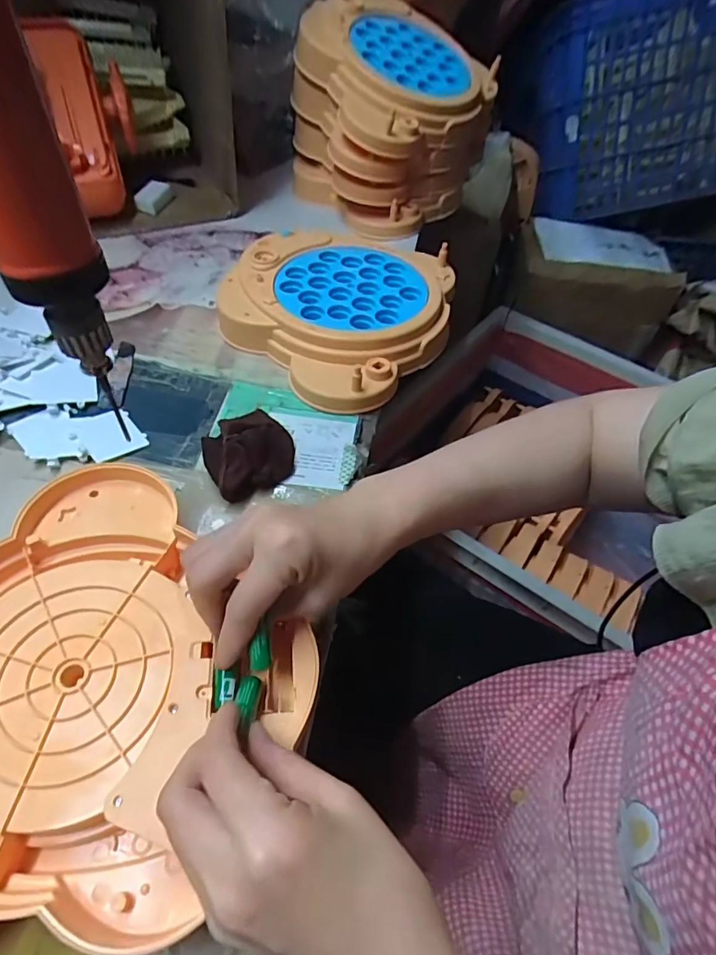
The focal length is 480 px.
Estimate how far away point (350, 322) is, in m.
0.515
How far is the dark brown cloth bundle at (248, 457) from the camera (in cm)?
42.2
